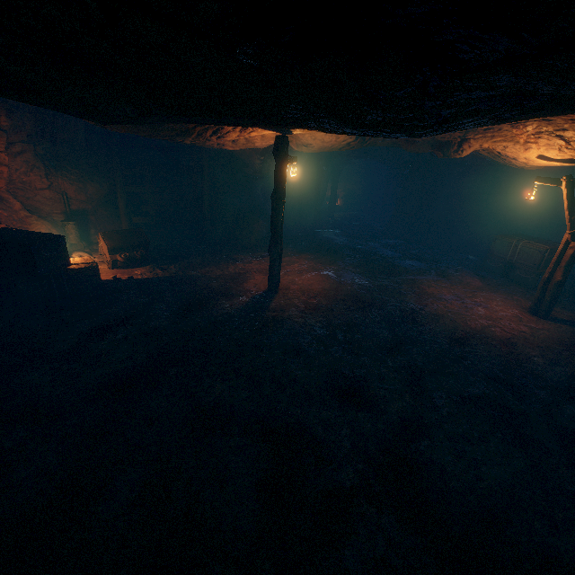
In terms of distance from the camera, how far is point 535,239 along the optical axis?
41.6ft

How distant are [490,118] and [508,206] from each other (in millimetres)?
16105

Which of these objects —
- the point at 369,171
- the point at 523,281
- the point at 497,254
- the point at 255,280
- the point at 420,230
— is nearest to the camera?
the point at 255,280

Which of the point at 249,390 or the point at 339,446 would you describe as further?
the point at 249,390

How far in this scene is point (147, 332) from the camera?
23.0 ft

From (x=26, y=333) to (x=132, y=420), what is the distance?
4.10m

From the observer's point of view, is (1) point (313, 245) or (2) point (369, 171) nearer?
(1) point (313, 245)

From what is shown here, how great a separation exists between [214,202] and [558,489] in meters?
15.0

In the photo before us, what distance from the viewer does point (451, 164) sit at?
49.6 feet

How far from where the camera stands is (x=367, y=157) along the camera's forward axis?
17359mm

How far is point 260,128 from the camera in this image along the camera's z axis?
8352mm

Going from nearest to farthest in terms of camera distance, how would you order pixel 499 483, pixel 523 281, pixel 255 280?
pixel 499 483
pixel 255 280
pixel 523 281

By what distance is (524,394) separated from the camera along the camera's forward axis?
614 centimetres

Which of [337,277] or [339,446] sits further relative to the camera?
[337,277]

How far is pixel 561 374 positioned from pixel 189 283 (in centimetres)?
1051

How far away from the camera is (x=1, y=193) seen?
33.0 ft

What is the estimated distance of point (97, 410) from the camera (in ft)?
16.2

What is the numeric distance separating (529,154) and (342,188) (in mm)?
19419

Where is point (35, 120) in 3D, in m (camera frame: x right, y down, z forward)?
(-8.26, -5.46, 9.42)

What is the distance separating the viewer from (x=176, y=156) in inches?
532

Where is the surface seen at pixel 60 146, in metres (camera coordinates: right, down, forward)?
(-8.83, -5.47, 11.19)

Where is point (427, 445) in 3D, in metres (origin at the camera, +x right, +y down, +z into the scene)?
(2.32, 2.61, 4.77)

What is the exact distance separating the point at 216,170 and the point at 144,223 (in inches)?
179
